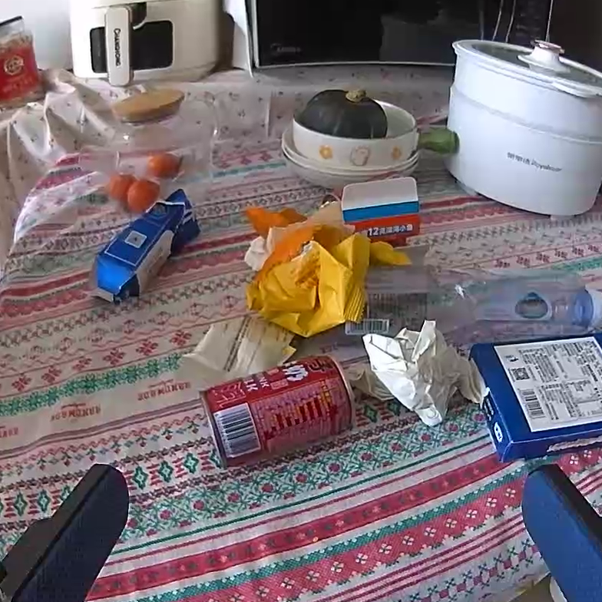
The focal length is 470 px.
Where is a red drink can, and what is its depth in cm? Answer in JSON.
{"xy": [302, 402], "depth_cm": 26.7}
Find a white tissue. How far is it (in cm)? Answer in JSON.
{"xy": [417, 367], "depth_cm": 27.5}
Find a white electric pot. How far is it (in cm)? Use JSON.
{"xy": [536, 121], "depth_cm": 43.2}
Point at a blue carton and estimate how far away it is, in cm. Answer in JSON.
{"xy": [557, 395], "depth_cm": 29.4}
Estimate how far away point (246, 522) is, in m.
0.26
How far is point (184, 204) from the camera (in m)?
0.43
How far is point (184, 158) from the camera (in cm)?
56.1
